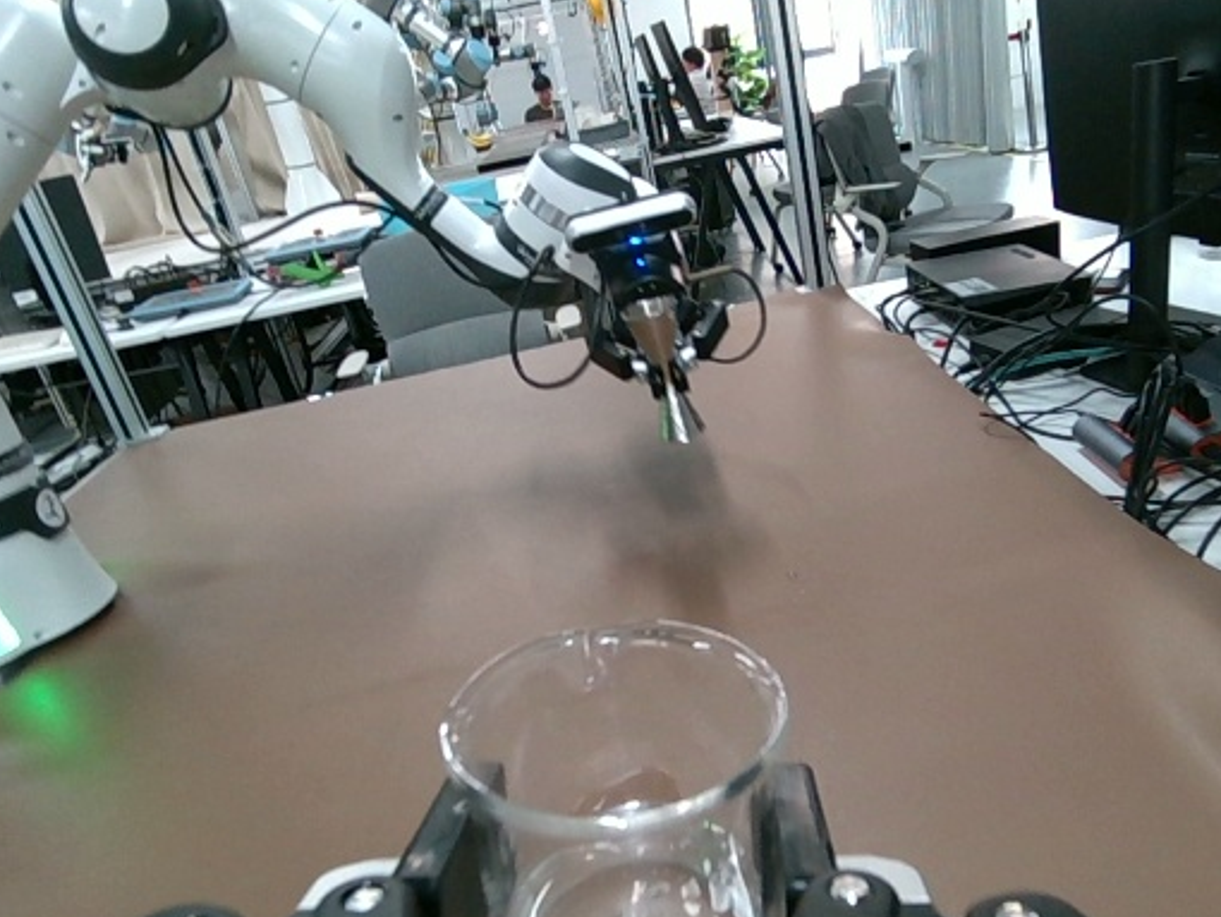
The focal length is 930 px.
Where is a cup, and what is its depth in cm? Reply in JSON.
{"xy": [606, 750], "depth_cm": 16.3}
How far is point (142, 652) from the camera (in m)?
0.852
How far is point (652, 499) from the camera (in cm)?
95.5
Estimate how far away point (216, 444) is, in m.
1.406
